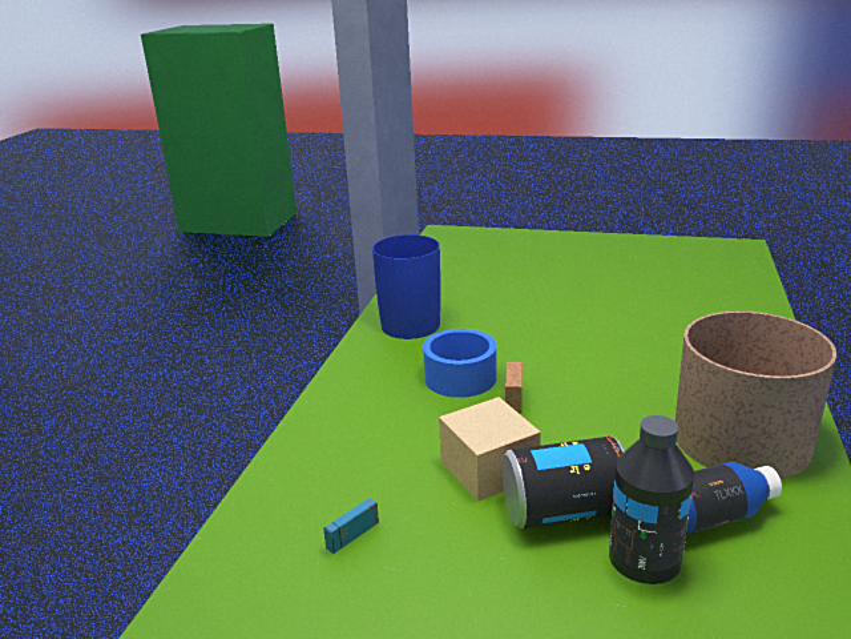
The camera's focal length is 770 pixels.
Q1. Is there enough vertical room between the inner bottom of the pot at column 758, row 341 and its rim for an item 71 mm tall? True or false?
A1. true

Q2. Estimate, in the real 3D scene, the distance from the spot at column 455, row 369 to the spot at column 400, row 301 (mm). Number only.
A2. 173

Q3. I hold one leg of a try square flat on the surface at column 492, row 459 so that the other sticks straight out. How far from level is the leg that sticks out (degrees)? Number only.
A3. 0

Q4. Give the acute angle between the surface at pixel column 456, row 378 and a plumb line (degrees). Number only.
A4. 0

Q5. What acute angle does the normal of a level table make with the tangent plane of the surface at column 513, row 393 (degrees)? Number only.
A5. 2

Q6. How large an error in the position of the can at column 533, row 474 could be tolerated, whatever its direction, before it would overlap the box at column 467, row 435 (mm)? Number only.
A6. 5

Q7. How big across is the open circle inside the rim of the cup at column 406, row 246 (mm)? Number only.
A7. 92

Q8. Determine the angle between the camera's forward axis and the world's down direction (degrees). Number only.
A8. 64

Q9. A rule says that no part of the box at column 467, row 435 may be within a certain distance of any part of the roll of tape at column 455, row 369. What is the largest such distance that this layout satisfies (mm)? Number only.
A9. 98

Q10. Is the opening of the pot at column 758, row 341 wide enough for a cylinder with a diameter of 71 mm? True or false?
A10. true

